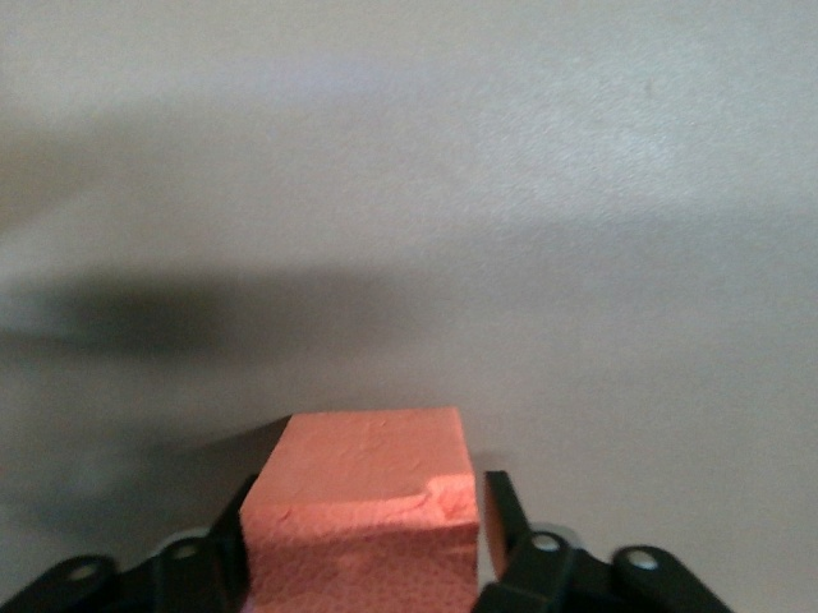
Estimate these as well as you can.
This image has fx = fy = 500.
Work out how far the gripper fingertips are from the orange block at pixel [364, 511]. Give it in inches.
1.9
